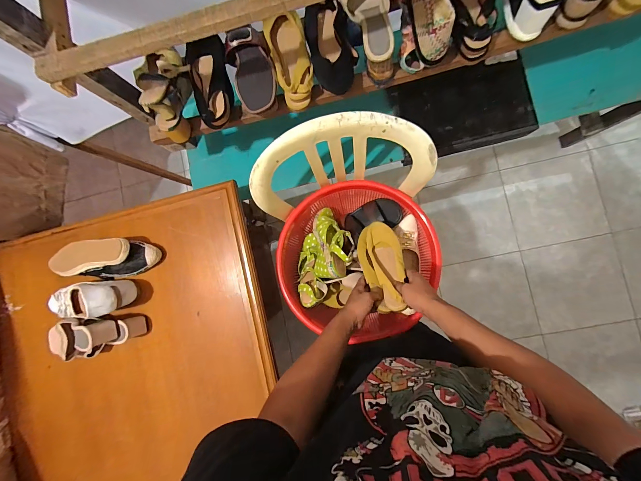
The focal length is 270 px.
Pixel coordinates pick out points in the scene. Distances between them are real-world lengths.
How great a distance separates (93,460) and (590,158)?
215.0 centimetres

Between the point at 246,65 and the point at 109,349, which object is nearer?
the point at 246,65

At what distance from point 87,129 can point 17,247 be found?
380 mm

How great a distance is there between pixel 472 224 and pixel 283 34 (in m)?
1.15

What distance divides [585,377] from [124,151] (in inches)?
99.57

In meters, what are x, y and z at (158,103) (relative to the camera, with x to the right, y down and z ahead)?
(-0.318, -0.268, 0.534)

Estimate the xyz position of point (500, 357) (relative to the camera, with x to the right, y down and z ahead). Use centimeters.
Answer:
(26.9, 17.5, 40.8)

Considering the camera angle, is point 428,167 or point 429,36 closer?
point 429,36

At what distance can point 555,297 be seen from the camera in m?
1.23

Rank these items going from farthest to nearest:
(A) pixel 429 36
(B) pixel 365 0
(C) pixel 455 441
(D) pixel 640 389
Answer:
1. (D) pixel 640 389
2. (B) pixel 365 0
3. (A) pixel 429 36
4. (C) pixel 455 441

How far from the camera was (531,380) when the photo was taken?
0.37 m

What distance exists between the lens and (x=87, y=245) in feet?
2.14

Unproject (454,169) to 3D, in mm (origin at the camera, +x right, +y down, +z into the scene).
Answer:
(653, -344, 1322)

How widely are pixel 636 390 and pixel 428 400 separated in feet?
5.20

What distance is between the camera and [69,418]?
2.482 ft

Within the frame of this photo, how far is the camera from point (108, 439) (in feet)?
2.44

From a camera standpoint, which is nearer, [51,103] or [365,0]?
[365,0]

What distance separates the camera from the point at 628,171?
1.20 metres

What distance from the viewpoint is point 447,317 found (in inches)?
19.85

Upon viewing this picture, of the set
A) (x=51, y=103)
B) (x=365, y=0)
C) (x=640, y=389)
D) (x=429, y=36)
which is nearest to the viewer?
(x=429, y=36)

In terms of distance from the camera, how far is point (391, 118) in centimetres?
55.5

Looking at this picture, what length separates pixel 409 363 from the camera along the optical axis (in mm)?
399

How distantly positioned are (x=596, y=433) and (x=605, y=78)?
87.7 centimetres
